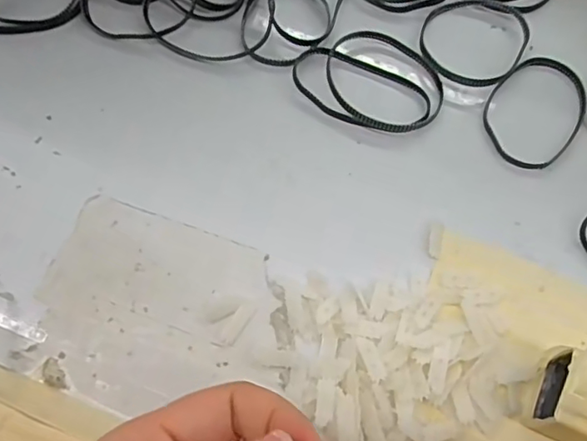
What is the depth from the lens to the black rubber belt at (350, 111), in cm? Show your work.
Edges: (292, 69), (431, 121)
Actual size across the line of sight ≈ 7.7 cm
Apparent size = √((431 - 292)² + (121 - 69)²) = 148 px
Focal length ≈ 570 px
Depth = focal length × actual size / apparent size = 570 × 7.7 / 148 = 29.7 cm
